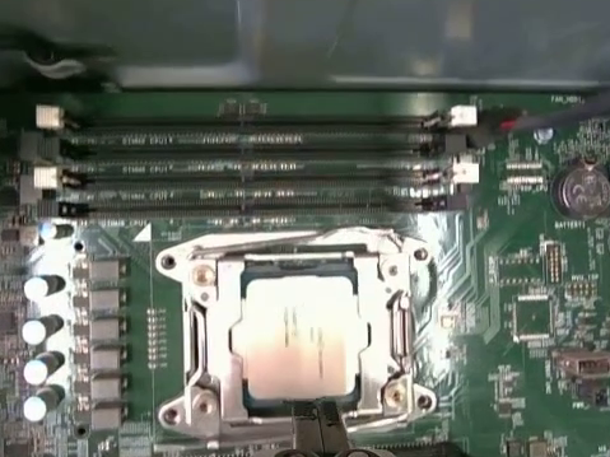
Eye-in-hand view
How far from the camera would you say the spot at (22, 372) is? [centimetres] Approx. 17.8 centimetres
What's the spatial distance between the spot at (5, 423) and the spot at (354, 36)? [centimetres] Approx. 17.7 centimetres
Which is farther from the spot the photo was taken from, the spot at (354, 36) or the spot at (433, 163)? The spot at (433, 163)
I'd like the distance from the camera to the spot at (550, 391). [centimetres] Approx. 20.0 centimetres
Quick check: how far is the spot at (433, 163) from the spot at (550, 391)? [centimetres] Approx. 10.1 centimetres
